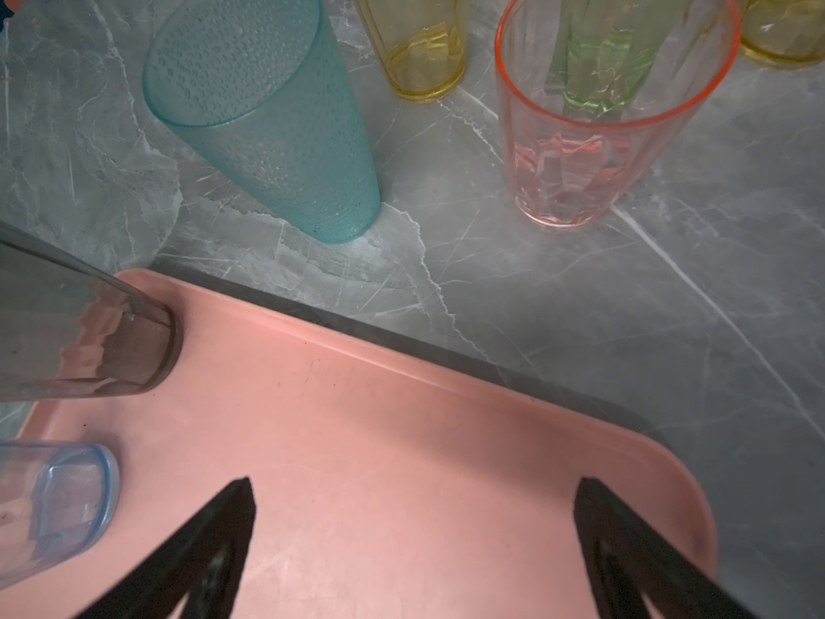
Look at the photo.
from the fingertips, is the tray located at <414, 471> under 200 millimeters away
A: No
B: Yes
B
What depth would a depth sensor at the camera report for the teal tumbler located at <256, 61>?
A: 482 millimeters
B: 288 millimeters
C: 172 millimeters
C
Operator here: in the gripper camera, should I jog up or down to aim at the teal tumbler located at <256, 61>?
A: up
B: down
A
